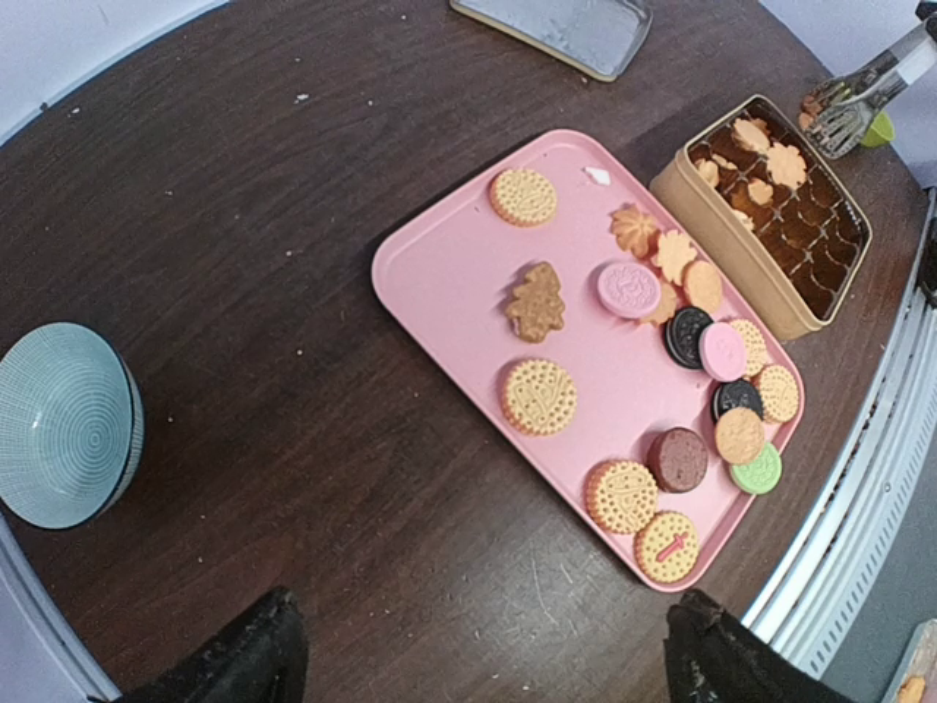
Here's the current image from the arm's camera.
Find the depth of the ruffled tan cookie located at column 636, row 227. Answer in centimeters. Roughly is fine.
35 cm
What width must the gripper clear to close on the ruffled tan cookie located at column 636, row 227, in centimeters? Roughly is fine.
3 cm
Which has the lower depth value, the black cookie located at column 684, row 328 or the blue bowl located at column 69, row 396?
the blue bowl
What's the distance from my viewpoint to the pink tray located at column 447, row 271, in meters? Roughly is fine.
0.32 m
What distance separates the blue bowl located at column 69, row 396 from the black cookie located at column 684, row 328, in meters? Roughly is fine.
0.41 m
